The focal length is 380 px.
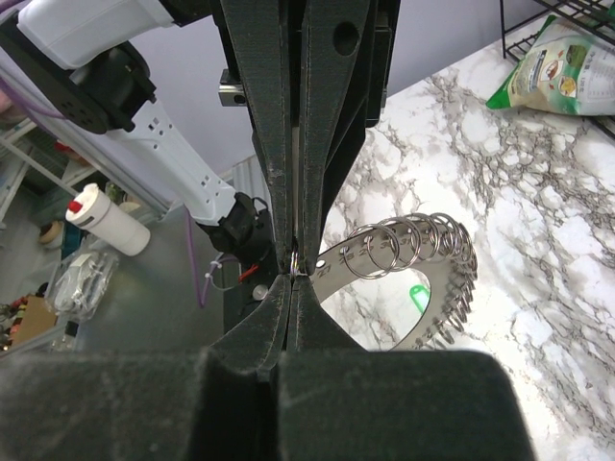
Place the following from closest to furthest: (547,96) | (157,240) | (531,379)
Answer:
1. (531,379)
2. (547,96)
3. (157,240)

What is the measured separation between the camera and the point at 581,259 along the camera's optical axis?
17.67 inches

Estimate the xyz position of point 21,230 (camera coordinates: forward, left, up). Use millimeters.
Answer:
(2584, 2000, 17)

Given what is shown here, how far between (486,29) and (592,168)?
1.322ft

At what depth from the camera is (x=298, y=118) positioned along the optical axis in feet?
0.429

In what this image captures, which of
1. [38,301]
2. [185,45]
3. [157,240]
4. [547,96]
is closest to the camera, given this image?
[547,96]

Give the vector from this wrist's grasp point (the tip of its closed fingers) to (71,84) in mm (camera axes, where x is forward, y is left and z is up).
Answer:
(223, 232, 167)

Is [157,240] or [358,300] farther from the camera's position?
[157,240]

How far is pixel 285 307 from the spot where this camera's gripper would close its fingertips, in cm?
4.4

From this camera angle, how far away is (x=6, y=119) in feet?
6.808

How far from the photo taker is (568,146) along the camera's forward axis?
0.540m

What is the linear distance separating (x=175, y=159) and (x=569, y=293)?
1.670 ft

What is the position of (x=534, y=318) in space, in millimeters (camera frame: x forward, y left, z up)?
(436, -262, -100)

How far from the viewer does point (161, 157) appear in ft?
1.571

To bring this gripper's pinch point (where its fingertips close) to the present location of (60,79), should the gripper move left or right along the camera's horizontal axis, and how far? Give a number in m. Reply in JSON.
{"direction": "left", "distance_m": 0.238}

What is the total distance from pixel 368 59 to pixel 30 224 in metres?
3.243

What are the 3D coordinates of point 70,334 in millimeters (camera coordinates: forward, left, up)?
(808, 518, -221)

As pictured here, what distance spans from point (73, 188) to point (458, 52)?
2.482 meters

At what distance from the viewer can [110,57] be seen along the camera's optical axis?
39.5cm

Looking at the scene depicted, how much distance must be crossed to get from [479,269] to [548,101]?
275 mm

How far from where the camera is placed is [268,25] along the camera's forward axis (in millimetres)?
118

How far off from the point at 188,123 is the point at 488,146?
59.0cm

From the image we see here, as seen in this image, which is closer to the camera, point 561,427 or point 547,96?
point 561,427

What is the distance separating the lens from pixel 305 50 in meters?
0.122

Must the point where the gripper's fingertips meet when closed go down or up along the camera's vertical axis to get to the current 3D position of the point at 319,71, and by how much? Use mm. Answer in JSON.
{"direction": "up", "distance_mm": 72}

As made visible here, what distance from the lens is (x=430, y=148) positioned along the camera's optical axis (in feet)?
2.155

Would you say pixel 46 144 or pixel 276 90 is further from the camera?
pixel 46 144
